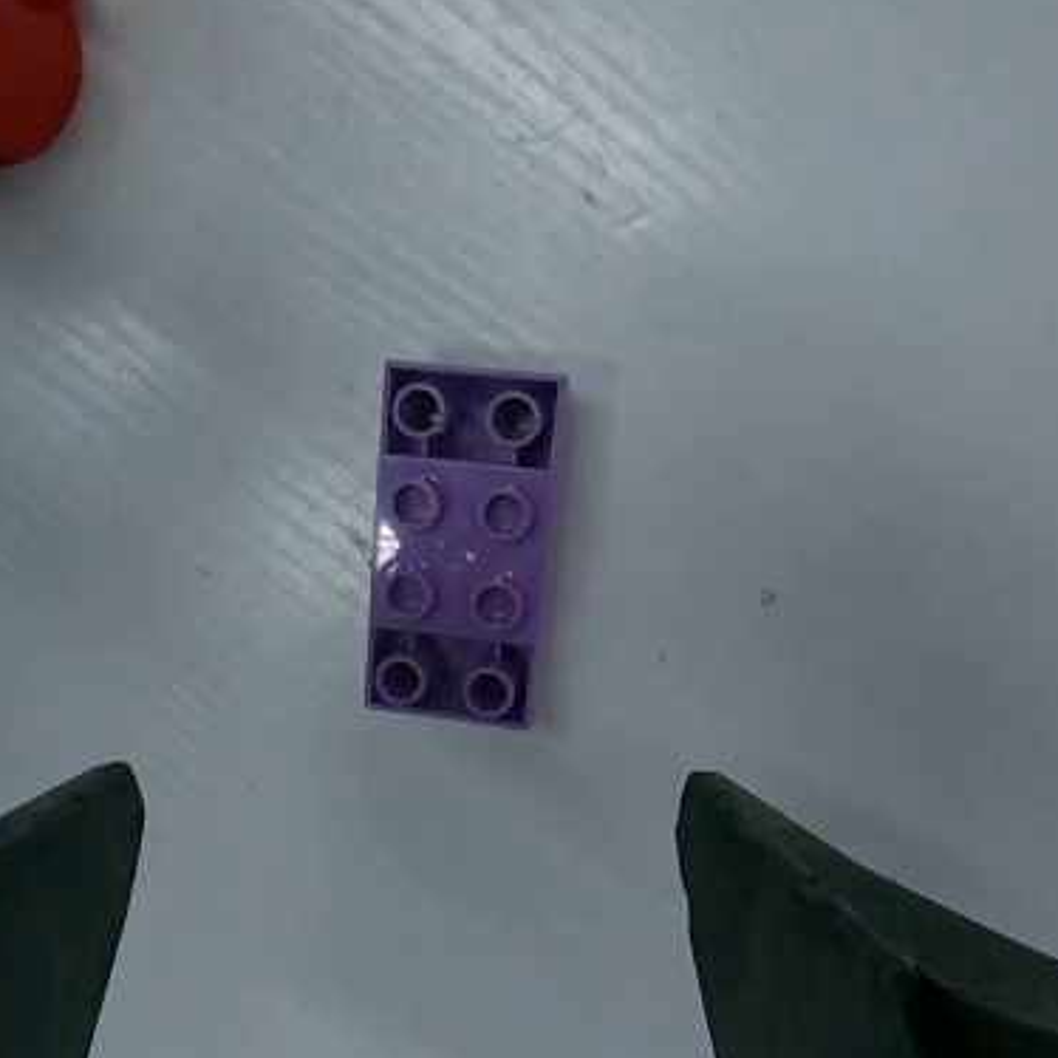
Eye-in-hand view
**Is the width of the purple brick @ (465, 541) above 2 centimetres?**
Yes.

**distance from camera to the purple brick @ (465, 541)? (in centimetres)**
Approximately 19.5 centimetres.

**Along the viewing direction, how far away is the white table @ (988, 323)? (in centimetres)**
Approximately 18.5 centimetres.

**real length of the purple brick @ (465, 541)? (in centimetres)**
Approximately 6.2 centimetres.

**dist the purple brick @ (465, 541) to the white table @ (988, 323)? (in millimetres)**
Approximately 95 millimetres.

